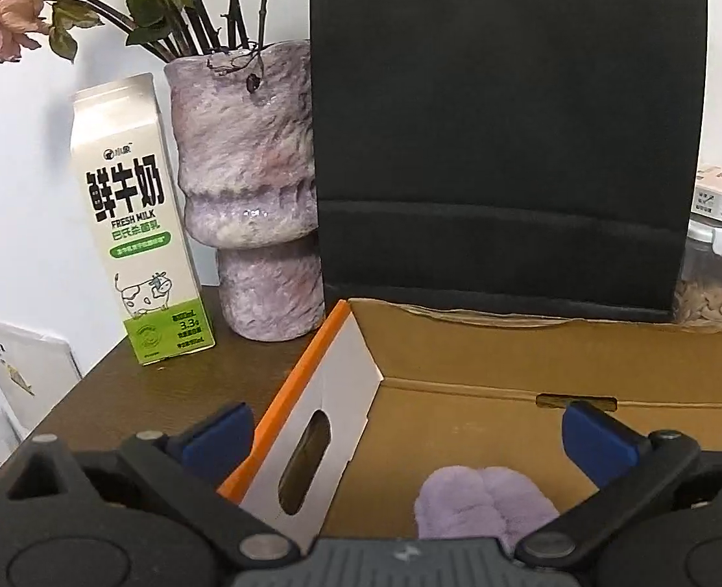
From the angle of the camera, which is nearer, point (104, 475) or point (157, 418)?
point (104, 475)

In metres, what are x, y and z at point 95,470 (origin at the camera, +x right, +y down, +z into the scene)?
(-0.055, 0.036, 0.083)

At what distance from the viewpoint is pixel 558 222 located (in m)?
0.29

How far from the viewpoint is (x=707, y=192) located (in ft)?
0.87

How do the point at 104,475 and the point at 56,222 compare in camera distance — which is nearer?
the point at 104,475

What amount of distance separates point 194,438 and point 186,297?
0.969ft

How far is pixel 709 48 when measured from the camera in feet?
0.93

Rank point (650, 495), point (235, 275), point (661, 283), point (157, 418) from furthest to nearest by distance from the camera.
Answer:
point (235, 275), point (157, 418), point (661, 283), point (650, 495)

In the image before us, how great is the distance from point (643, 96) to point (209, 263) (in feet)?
1.28

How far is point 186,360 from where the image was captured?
0.40 m

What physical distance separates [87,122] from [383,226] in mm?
241

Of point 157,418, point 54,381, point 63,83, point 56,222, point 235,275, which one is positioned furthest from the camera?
point 54,381

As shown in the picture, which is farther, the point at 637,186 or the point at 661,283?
the point at 661,283

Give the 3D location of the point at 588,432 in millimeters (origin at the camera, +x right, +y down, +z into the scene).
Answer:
(59, 37, 115)

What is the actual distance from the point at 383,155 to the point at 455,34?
0.09 m

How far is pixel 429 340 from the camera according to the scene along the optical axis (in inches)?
12.54

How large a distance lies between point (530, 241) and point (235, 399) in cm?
23.9

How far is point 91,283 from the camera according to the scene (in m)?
0.63

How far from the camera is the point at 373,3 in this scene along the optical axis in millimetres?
264

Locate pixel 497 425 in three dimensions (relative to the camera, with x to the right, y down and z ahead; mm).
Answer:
(88, 87, 301)

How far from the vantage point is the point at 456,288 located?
1.094ft

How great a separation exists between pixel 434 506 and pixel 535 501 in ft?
0.15

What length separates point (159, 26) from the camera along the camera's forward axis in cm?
30.1
